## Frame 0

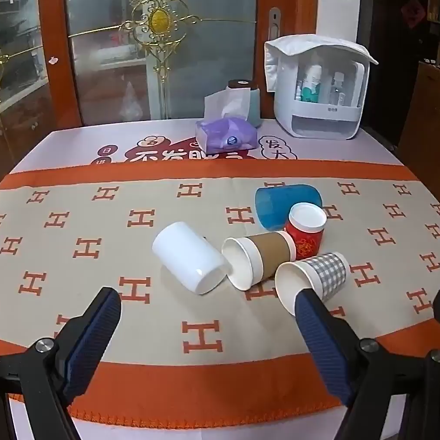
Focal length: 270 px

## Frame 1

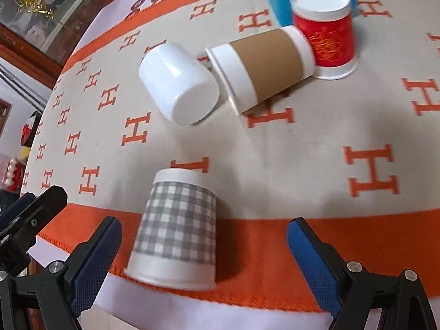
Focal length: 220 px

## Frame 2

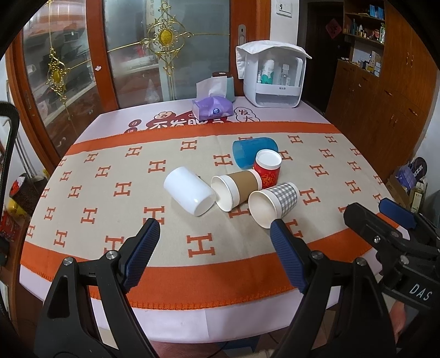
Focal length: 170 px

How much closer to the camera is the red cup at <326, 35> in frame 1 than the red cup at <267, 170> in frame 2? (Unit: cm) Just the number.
17.7
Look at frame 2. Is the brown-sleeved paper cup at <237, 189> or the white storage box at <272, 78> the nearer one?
brown-sleeved paper cup
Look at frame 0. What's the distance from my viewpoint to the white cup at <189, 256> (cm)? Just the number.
33.1
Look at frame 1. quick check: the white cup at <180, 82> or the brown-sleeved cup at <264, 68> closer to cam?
brown-sleeved cup
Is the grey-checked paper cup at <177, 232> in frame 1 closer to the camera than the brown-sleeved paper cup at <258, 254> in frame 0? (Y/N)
Y
